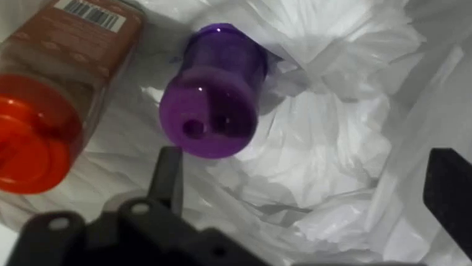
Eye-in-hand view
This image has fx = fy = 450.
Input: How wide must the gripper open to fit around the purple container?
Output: Best guess: 39 millimetres.
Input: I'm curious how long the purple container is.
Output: 65 millimetres or so.
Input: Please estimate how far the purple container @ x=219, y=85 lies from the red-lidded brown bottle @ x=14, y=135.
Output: 81 millimetres or so.
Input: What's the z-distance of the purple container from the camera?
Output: 192 millimetres or so.
